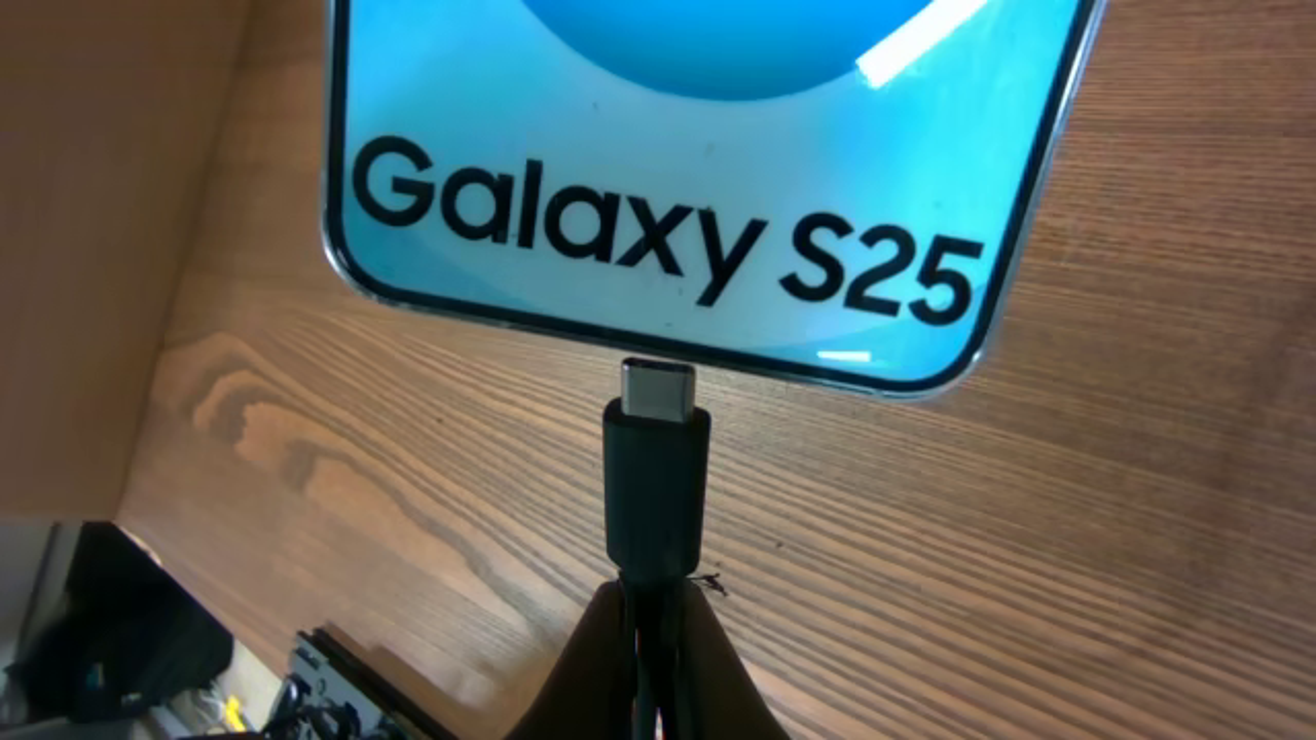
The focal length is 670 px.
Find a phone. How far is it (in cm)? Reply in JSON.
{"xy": [702, 181], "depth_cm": 6.4}
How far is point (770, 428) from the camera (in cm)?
33.9
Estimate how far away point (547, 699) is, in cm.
6.2
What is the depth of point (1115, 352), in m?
0.267
